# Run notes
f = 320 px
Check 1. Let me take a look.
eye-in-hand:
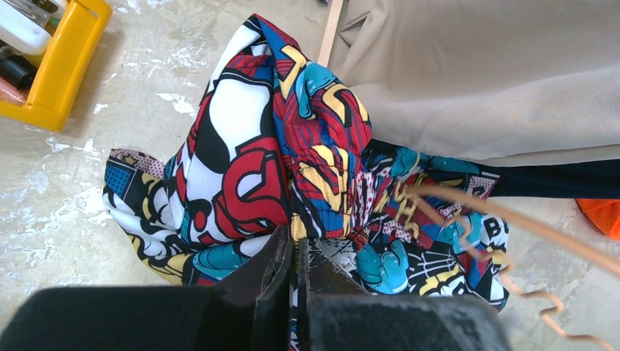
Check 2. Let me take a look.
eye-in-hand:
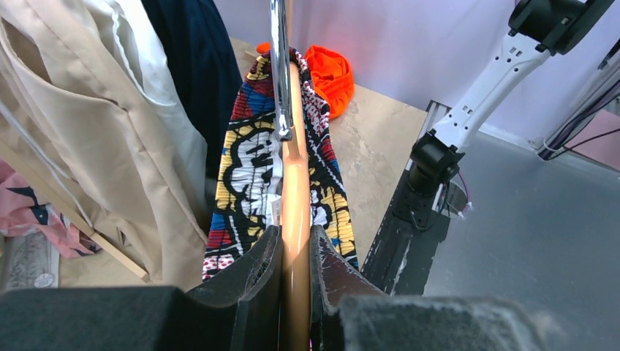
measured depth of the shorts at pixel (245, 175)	0.249 m
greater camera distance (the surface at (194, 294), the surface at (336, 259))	the surface at (336, 259)
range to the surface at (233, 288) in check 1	0.074 m
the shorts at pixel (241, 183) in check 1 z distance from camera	0.150 m
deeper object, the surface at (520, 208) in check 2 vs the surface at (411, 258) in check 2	the surface at (520, 208) in check 2
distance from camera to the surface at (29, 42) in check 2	0.216 m
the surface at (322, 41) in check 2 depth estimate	0.894 m
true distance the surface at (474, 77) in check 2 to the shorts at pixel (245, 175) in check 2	0.738 m
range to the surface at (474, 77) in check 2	0.777 m
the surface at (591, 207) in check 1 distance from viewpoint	0.482 m
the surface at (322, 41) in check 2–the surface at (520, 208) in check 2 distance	0.659 m
